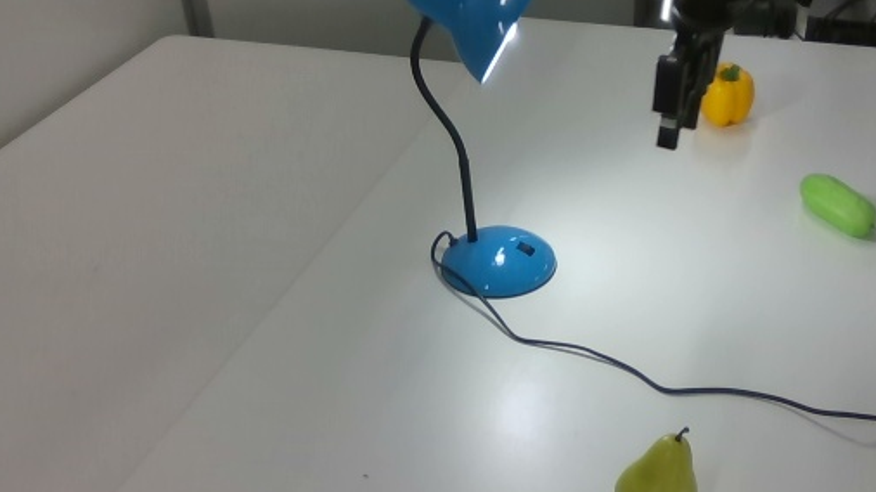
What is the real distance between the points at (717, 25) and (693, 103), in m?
0.117
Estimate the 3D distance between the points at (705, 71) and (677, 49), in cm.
6.7
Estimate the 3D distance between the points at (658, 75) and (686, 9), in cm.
6.5
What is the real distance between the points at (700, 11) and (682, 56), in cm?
4.5
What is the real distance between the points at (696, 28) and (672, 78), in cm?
5.3
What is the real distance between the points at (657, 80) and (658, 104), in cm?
3.0
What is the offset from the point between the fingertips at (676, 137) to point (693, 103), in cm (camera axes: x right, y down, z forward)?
1.9, -3.7, 0.3
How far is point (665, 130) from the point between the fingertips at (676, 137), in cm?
4.8
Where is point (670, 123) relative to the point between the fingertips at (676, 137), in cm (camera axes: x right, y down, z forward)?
-1.3, -0.6, -5.0
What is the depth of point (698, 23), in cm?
99.9
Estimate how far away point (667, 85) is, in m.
1.014
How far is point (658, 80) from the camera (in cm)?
101.2
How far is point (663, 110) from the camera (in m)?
1.032
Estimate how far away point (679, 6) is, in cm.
99.9
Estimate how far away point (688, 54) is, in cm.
101.3
